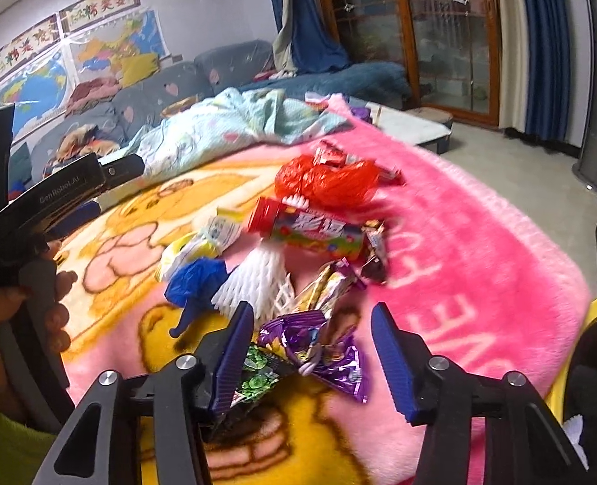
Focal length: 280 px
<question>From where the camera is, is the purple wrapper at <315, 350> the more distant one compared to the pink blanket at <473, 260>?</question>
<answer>No</answer>
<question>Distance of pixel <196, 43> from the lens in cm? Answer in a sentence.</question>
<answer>The depth of pixel <196, 43> is 233.2 cm.</answer>
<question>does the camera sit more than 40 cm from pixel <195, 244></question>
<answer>No</answer>
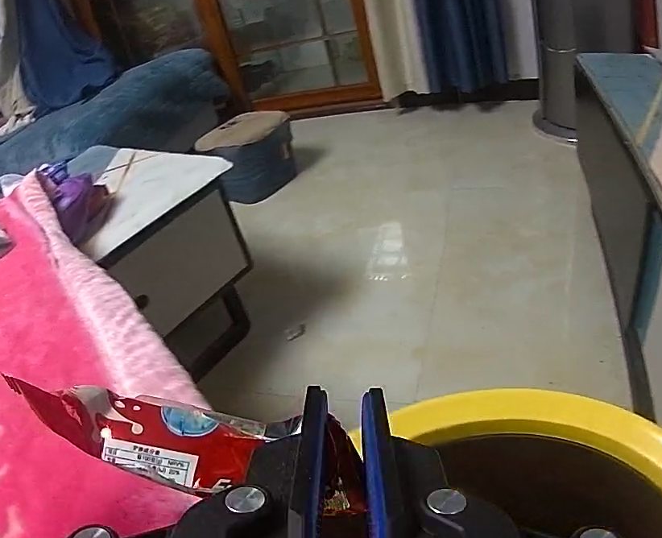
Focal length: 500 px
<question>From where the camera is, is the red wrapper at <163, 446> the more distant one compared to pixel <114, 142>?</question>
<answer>No</answer>
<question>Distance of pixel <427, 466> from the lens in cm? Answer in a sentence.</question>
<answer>The depth of pixel <427, 466> is 9.3 cm.</answer>
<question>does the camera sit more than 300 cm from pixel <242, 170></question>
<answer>No</answer>
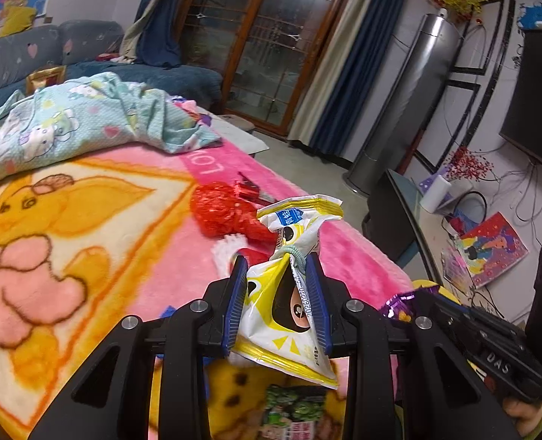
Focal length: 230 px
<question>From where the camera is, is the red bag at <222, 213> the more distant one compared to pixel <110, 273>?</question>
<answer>Yes</answer>
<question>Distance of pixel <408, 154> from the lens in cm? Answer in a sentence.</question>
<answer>The depth of pixel <408, 154> is 174.8 cm.</answer>
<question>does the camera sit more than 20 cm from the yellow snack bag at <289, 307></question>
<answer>No</answer>
